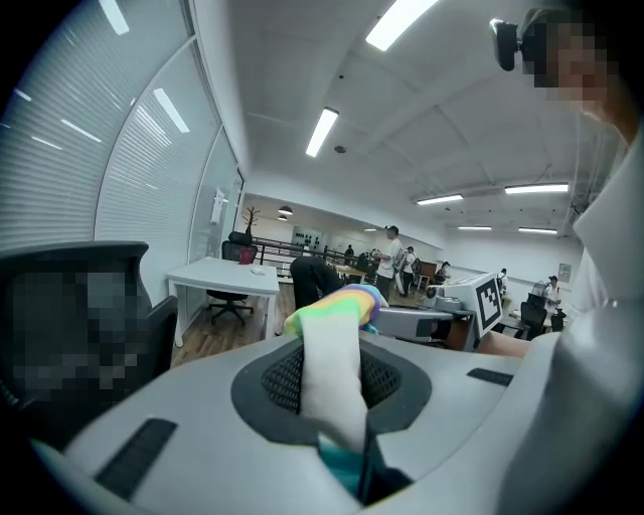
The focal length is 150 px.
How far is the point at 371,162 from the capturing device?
136.12 inches

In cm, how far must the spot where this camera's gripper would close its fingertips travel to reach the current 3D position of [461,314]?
14.1

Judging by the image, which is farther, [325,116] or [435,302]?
[325,116]

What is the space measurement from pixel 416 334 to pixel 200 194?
1958 mm

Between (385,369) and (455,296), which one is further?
(455,296)

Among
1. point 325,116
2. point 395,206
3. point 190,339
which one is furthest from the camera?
point 395,206

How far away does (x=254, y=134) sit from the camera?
2386mm

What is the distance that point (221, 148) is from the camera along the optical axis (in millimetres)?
1412

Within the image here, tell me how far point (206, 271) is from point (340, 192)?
3.650m

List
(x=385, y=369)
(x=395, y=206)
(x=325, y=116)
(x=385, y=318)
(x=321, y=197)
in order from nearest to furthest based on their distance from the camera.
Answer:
1. (x=385, y=369)
2. (x=385, y=318)
3. (x=325, y=116)
4. (x=321, y=197)
5. (x=395, y=206)

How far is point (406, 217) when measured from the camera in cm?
473.5

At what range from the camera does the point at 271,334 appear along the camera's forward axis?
4.128 ft

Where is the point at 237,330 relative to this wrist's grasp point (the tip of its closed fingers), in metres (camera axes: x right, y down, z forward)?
(-1.019, 0.821, 1.452)

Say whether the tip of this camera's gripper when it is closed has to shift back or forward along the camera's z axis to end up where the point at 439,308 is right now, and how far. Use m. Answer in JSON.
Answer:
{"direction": "forward", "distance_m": 0.050}

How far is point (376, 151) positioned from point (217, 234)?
3.690 meters

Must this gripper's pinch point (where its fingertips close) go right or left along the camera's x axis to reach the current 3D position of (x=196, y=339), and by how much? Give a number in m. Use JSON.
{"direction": "left", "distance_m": 1.316}

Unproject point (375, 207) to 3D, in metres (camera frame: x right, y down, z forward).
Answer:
(1.577, -1.485, 4.354)

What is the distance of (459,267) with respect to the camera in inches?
181.40

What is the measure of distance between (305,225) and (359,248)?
6.819ft

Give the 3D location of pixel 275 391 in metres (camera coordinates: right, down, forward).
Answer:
(-0.026, 0.074, 0.065)

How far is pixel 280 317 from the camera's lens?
7.356 ft

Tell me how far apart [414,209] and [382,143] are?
2.890 m

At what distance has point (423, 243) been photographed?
5.303 meters

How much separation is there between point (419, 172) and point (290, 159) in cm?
332.7

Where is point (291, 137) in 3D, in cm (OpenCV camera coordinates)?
(-71.2, -264.1, 282.0)

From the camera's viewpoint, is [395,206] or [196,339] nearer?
[196,339]

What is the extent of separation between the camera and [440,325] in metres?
0.132
